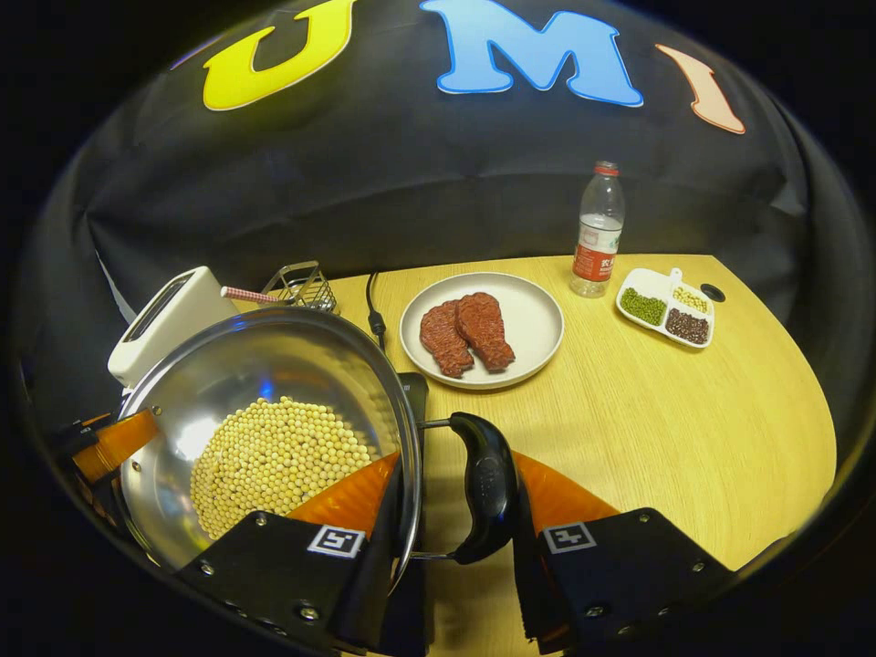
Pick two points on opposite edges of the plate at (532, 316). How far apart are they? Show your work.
Actual size ≈ 20.9 cm
Opposite edges: (400, 330), (563, 330)
Size in pixels = 563 − 400 = 163 px
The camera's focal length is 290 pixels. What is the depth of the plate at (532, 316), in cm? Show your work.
Distance = focal length × actual size ÷ size in pixels = 290 × 20.9 ÷ 163 = 37.2 cm
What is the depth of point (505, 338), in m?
0.371
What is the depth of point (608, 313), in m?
0.383
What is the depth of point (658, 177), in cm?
35.4
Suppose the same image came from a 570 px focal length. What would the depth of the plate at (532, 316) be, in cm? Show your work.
Distance = focal length × actual size ÷ size in pixels = 570 × 20.9 ÷ 163 = 73.1 cm
